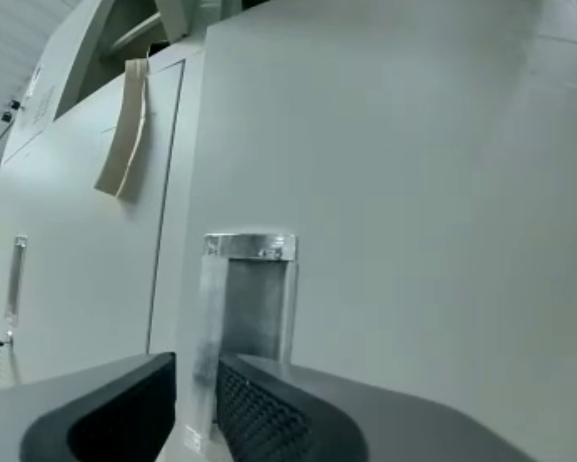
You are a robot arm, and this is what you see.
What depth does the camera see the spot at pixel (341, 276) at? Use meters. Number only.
0.119

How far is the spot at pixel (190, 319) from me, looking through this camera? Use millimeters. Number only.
120

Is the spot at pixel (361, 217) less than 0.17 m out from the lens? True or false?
True

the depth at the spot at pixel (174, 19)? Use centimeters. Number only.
15.6

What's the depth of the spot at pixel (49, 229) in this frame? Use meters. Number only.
0.178

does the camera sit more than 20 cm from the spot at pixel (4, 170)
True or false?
True

